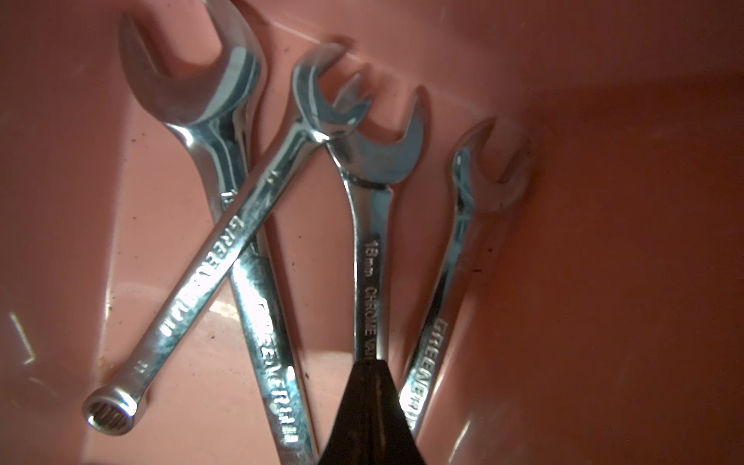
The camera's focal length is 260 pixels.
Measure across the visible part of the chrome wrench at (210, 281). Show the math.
Actual size ≈ 13.8 cm
Endpoints: (115, 434), (324, 99)
Size in pixels = √((324 − 115)² + (434 − 99)²) = 395 px
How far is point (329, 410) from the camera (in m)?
0.112
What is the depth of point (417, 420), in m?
0.107
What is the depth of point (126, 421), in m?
0.098
